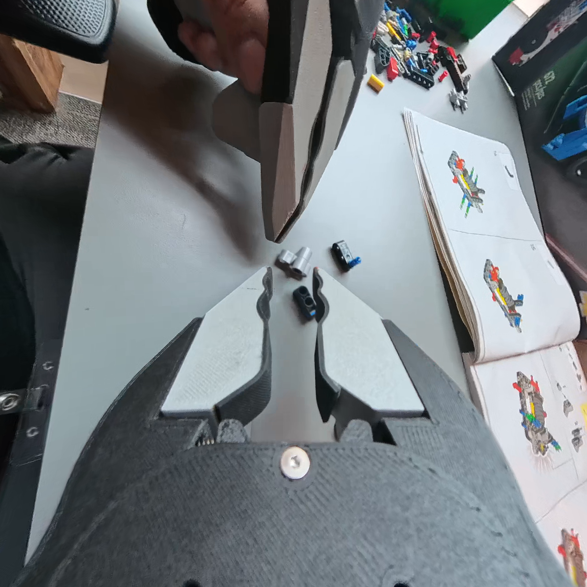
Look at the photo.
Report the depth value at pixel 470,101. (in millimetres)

327 millimetres

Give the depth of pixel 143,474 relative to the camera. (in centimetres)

5.1 centimetres

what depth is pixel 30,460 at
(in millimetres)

162 millimetres

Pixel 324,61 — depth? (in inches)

4.3 inches

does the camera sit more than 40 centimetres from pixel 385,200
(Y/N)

N

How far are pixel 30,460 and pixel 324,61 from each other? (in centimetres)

28.9 centimetres

